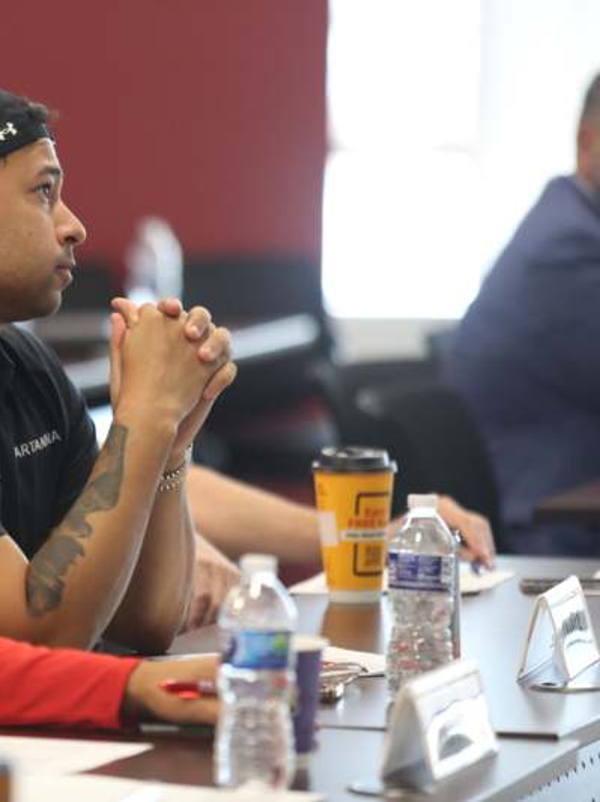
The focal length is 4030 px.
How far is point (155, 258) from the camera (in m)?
14.937
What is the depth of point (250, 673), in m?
3.582
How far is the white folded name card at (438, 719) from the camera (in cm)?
367.6
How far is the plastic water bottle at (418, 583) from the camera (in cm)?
458.6
